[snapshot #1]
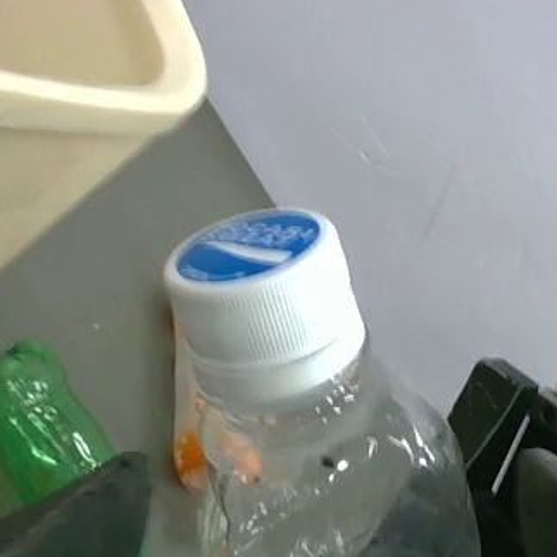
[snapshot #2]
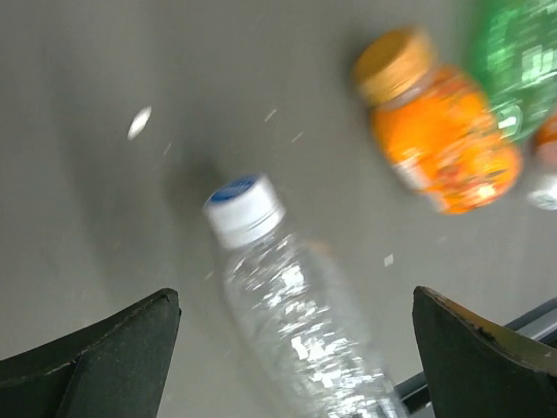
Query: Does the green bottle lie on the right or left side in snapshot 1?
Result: left
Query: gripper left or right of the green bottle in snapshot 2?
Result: left
